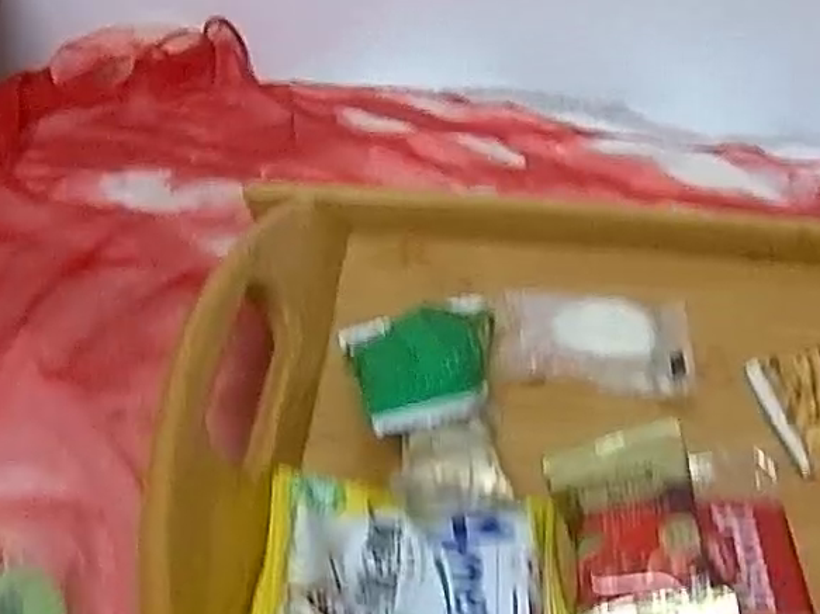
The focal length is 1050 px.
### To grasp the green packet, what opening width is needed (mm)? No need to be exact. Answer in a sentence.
The real width of the green packet is roughly 40 millimeters.

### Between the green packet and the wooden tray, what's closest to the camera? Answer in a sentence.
Measured from the camera, the closer of the green packet and the wooden tray is the green packet.

